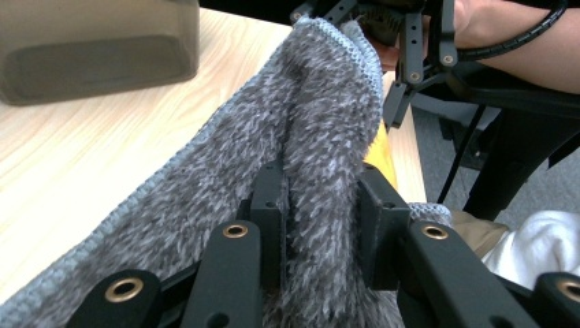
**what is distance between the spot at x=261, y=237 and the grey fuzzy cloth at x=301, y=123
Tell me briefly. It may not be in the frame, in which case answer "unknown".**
It's about 42 mm.

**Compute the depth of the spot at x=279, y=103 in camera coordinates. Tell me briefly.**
I'd estimate 122 mm.

